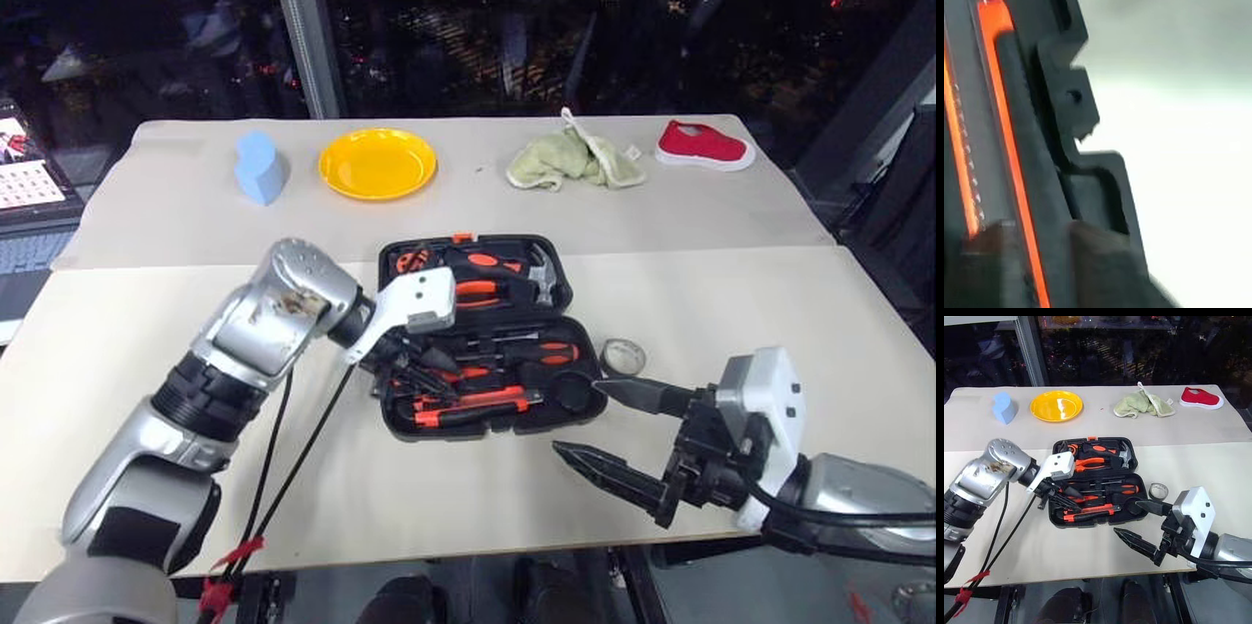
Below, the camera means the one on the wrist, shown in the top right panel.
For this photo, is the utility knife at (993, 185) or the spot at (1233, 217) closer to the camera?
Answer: The utility knife at (993, 185)
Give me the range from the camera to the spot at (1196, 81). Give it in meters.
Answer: ~0.191 m
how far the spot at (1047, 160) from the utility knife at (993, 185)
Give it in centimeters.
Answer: ~1.6 cm
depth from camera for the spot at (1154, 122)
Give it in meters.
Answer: ~0.177 m
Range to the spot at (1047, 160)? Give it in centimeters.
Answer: ~13.4 cm
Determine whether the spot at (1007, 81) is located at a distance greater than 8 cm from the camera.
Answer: Yes
